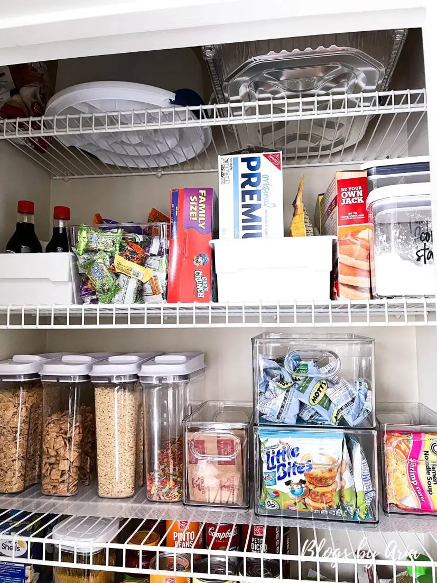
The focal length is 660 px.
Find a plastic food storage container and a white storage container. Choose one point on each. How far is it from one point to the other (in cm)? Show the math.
Plastic food storage container: pixel (168, 418), depth ≈ 115.0 cm
White storage container: pixel (273, 269), depth ≈ 108.7 cm
Gap in the image plane ≈ 31.6 cm
Depth gap = 115.0 − 108.7 = 6.3 cm
Distance = √(gap in the image plane² + depth gap²) = √(31.6² + 6.3²) = 32.2 cm
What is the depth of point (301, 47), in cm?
107.2
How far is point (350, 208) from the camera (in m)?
1.086
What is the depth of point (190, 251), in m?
1.134
